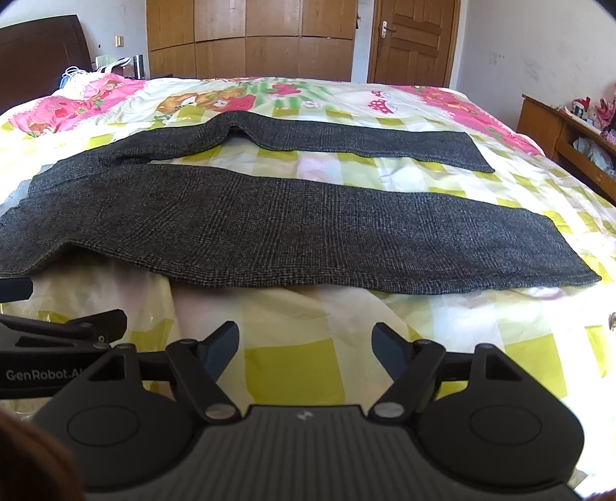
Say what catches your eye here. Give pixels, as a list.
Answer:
- wooden shelf [570, 135]

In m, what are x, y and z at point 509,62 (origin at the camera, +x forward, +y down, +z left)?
(1.468, -1.582, -1.669)

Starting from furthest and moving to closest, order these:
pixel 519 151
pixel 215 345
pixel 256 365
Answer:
pixel 519 151 → pixel 256 365 → pixel 215 345

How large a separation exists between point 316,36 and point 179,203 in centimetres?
220.8

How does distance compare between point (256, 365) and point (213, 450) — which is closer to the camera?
point (213, 450)

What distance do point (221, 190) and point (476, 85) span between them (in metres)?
2.901

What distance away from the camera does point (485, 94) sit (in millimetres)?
1906

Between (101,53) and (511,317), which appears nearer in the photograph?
(511,317)

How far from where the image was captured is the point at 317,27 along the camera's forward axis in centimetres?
167.5

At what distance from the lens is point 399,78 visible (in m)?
2.381

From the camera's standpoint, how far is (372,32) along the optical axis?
2.052 meters

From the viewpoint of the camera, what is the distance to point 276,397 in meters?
0.147

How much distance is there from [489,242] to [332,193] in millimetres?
179

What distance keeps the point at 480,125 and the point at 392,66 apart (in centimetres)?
224.3

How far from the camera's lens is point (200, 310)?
183 mm

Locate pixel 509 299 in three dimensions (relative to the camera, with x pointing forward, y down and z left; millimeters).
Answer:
(202, 37, -180)

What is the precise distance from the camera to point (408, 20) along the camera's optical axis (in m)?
1.929

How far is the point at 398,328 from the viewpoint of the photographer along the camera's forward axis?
181mm
